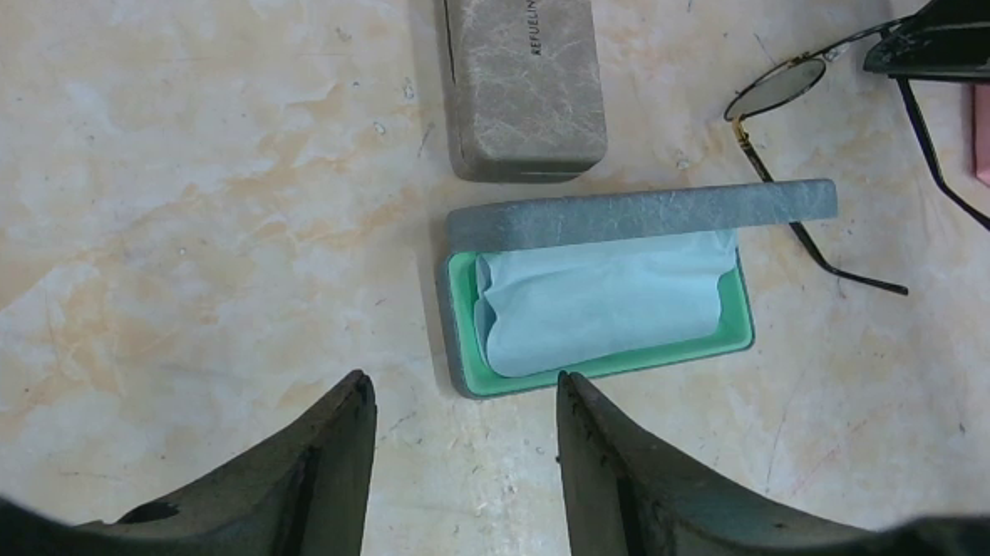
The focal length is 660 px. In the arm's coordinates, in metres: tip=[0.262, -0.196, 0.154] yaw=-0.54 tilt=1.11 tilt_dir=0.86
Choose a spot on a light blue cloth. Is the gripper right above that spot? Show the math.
Light blue cloth: pixel (597, 303)
Spot straight below the gripper: (363, 416)
Offset right in the picture ≈ 0.110 m
Offset up in the picture ≈ 0.056 m
Picture right, in the arm's axes = (cos(yaw), sin(yaw)) = (cos(-0.54), sin(-0.54)) = (0.858, -0.514)
Picture up, in the arm's axes = (-sin(yaw), cos(yaw)) = (0.514, 0.858)
Move = offset right · picture right + offset up · picture up = 0.110 · (0.858, -0.514) + 0.056 · (0.514, 0.858) = (0.123, -0.008) m
Target = tip + move = (0.262, -0.196) + (0.123, -0.008) = (0.385, -0.204) m
Distance to move = √(0.123² + (-0.008)²) = 0.123 m
Lined up (within 0.02 m)? 0.123 ≥ 0.02, so no
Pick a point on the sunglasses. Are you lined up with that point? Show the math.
Sunglasses: pixel (789, 79)
Spot straight below the gripper: (363, 416)
Offset right in the picture ≈ 0.244 m
Offset up in the picture ≈ 0.198 m
Picture right, in the arm's axes = (cos(yaw), sin(yaw)) = (cos(-0.54), sin(-0.54)) = (0.858, -0.514)
Picture up, in the arm's axes = (-sin(yaw), cos(yaw)) = (0.514, 0.858)
Move = offset right · picture right + offset up · picture up = 0.244 · (0.858, -0.514) + 0.198 · (0.514, 0.858) = (0.311, 0.044) m
Target = tip + move = (0.262, -0.196) + (0.311, 0.044) = (0.573, -0.152) m
Distance to move = √(0.311² + 0.044²) = 0.314 m
Lined up (within 0.02 m)? 0.314 ≥ 0.02, so no
